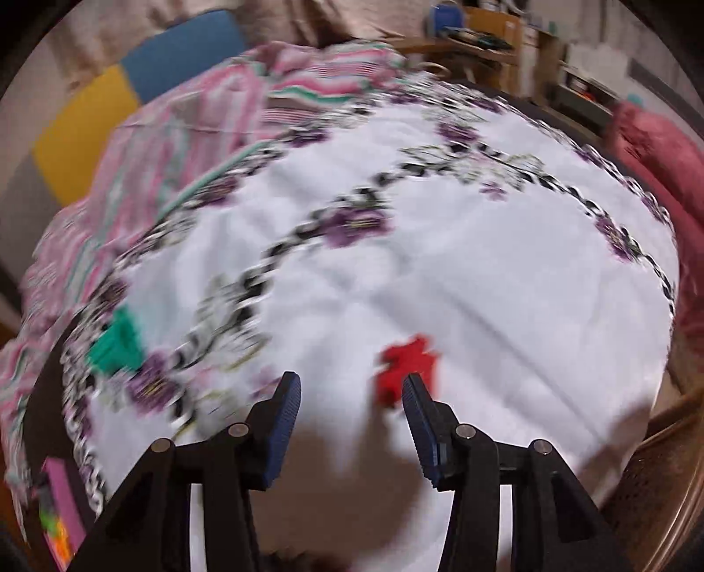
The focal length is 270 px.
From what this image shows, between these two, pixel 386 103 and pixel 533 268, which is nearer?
pixel 533 268

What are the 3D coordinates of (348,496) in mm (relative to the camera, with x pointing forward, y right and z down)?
(137, -1, 116)

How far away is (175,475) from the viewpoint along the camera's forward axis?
57mm

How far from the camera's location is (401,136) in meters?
0.299

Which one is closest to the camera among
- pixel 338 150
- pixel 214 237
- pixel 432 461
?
pixel 432 461

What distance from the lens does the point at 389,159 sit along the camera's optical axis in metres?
0.276

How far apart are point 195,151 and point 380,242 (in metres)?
0.413

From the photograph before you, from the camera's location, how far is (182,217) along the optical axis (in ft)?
0.944

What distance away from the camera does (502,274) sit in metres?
0.191

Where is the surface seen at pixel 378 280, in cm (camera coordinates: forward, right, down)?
(20.5, 2.2, -2.1)

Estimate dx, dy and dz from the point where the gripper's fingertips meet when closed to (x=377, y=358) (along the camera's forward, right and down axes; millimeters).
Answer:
(48, 17, -3)

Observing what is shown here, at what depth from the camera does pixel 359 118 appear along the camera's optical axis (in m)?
0.334

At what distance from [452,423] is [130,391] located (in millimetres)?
272

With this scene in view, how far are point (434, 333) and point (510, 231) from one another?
0.129 metres

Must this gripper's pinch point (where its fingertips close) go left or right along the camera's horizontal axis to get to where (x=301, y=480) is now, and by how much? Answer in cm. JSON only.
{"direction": "left", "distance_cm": 3.2}

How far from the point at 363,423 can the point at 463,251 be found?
0.153 meters

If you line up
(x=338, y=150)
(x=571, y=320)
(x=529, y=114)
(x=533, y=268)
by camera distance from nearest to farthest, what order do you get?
(x=571, y=320)
(x=533, y=268)
(x=338, y=150)
(x=529, y=114)

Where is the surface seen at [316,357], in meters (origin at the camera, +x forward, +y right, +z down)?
(0.185, -0.023, 0.034)

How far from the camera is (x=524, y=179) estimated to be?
241 mm

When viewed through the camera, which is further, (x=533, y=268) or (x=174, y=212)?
(x=174, y=212)

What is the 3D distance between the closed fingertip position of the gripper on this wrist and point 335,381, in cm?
4.8

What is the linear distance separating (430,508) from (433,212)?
0.772ft

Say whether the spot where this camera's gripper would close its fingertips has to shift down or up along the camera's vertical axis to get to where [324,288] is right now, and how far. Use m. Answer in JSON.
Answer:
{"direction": "up", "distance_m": 0.051}

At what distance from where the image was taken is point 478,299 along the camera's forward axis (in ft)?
0.604

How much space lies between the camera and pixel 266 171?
0.298m

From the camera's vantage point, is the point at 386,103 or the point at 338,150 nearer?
the point at 338,150

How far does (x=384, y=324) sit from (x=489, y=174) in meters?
0.216
